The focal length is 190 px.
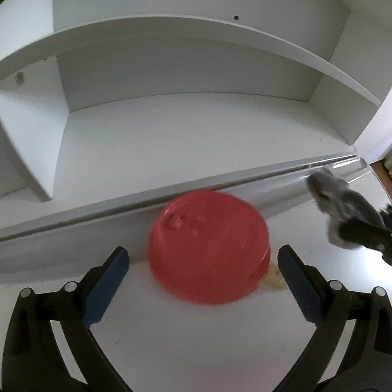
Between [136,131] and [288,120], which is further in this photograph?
[288,120]

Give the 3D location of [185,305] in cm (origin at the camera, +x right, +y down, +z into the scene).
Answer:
(-0.7, 6.4, 9.5)

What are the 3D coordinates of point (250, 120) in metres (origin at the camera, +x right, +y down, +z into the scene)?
(0.068, -0.095, 0.211)

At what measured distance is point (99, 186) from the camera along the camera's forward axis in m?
0.128

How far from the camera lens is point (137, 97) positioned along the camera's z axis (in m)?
0.205

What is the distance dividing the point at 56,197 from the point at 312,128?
0.341 m

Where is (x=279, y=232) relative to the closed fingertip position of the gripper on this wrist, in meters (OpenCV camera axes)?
(0.062, -0.008, 0.001)

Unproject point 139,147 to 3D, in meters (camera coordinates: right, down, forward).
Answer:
(-0.050, -0.043, 0.156)

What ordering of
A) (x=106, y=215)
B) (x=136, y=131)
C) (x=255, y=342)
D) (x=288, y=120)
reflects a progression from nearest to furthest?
(x=255, y=342), (x=106, y=215), (x=136, y=131), (x=288, y=120)

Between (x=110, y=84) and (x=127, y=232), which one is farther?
(x=110, y=84)

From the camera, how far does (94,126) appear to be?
0.165 metres

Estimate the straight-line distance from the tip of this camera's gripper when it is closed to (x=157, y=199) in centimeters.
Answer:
4.6

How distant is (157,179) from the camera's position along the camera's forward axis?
140 mm

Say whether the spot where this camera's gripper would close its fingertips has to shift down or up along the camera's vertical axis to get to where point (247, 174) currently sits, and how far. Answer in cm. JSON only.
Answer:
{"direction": "up", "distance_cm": 5.5}

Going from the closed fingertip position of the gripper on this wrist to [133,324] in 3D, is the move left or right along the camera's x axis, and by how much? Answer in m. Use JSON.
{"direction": "left", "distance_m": 0.039}

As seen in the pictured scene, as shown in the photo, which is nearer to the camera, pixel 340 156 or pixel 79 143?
pixel 79 143

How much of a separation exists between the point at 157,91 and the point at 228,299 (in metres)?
0.250

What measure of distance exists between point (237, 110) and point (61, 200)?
22.1 cm

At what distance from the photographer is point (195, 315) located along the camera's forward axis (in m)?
0.092

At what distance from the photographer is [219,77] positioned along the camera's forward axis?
0.767 feet

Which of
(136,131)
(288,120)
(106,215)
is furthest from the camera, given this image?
(288,120)

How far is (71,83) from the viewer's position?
0.160m

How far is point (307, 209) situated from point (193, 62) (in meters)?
0.225

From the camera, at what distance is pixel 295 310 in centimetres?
9.8

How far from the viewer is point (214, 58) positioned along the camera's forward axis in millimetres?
205

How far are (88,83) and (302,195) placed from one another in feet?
0.905
